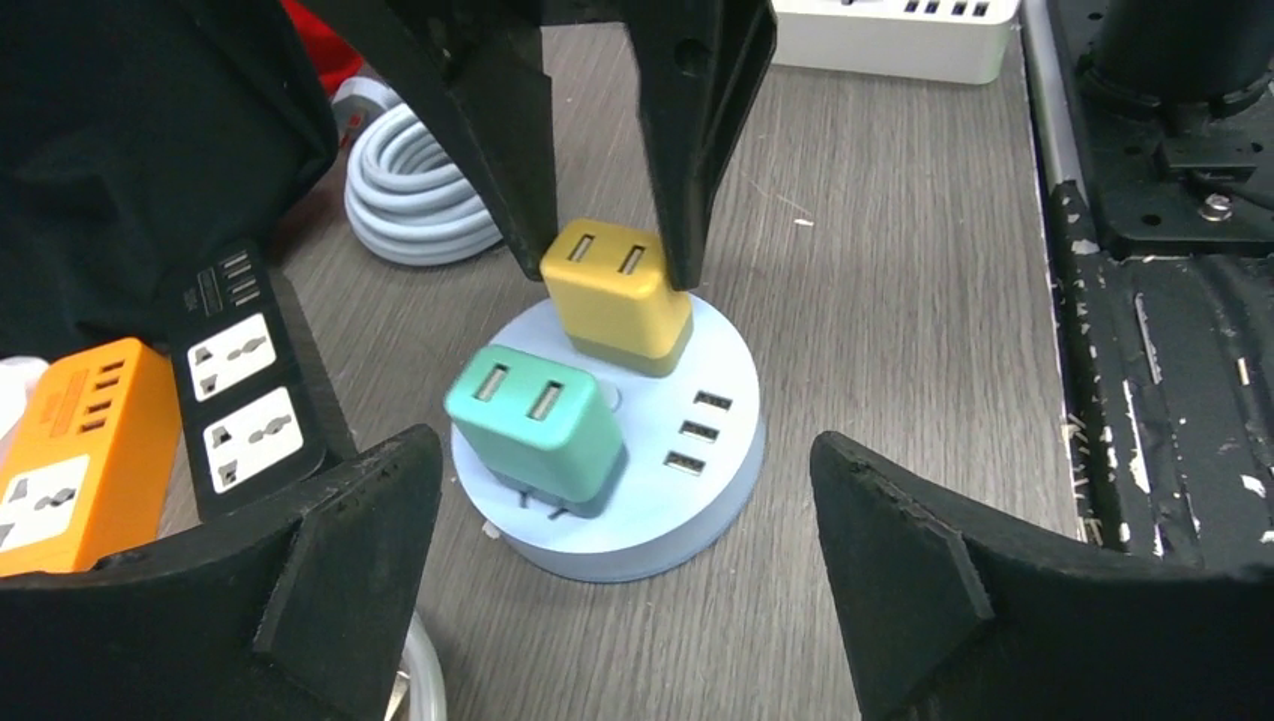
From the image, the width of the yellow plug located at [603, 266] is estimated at five centimetres.
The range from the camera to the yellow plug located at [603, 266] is twenty centimetres.
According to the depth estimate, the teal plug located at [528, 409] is seventeen centimetres from the camera.
